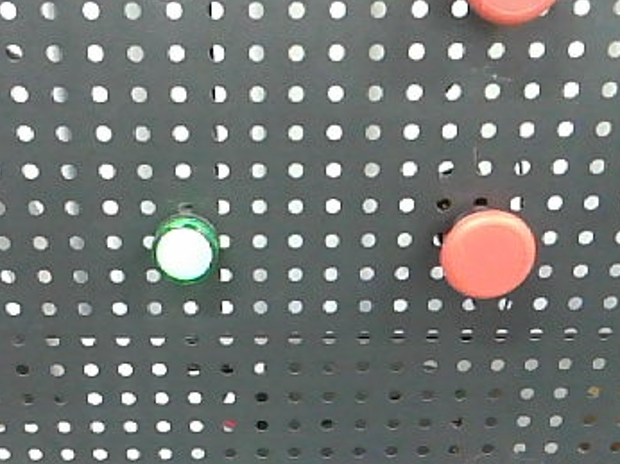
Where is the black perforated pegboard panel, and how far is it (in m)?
(185, 334), 0.403 m
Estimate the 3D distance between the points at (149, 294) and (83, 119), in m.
0.080
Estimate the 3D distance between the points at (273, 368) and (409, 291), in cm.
7.2
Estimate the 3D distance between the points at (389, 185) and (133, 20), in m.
0.122
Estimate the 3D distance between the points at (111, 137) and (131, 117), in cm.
1.2
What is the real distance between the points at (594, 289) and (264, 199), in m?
0.154
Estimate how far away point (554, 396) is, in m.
0.422
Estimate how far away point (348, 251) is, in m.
0.387
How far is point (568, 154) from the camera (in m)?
0.370
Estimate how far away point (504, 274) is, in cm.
36.6
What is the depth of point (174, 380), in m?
0.414
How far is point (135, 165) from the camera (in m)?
0.367
